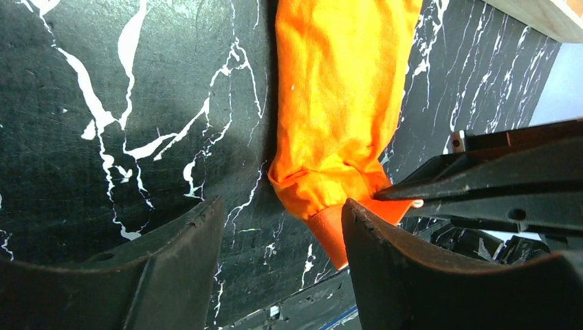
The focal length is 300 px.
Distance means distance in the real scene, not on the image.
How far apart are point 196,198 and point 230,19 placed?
87 millimetres

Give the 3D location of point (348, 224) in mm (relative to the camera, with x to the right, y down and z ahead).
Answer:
(28, 25, 134)

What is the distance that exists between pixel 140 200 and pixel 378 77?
0.15 m

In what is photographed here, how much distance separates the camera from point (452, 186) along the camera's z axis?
189mm

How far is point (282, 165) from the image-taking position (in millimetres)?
167

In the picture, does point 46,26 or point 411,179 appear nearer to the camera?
point 46,26

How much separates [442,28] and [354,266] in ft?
0.76

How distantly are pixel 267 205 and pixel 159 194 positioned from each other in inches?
2.70

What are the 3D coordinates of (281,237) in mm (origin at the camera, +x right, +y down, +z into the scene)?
(-3, 48, 207)

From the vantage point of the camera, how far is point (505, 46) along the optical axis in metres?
0.36

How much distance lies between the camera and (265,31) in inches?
5.72

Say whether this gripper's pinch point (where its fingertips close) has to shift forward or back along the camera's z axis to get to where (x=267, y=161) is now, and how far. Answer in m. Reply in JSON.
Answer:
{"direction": "forward", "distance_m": 0.025}

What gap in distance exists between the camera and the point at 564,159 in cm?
16.4

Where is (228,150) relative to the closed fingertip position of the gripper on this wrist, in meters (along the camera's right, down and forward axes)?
(-0.028, -0.027, 0.005)

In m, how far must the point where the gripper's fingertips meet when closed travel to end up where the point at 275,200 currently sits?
0.04

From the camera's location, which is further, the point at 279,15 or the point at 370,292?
the point at 279,15

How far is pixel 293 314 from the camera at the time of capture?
0.836 ft

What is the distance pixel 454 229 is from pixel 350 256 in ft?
1.38

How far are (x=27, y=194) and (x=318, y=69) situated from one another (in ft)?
0.44

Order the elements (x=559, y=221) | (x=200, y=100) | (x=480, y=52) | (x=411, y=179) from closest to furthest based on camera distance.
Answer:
(x=200, y=100) < (x=559, y=221) < (x=411, y=179) < (x=480, y=52)

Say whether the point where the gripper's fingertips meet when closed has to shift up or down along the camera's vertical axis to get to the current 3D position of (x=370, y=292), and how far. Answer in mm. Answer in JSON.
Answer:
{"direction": "down", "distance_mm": 24}

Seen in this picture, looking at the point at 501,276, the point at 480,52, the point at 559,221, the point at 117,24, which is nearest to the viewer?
the point at 501,276

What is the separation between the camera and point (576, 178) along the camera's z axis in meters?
0.16

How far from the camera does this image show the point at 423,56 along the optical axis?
248 millimetres

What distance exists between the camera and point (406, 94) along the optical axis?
250 mm

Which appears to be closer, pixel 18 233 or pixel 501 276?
pixel 501 276

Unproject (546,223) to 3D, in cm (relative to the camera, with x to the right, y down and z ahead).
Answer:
(15.2, 3.3, 17.1)
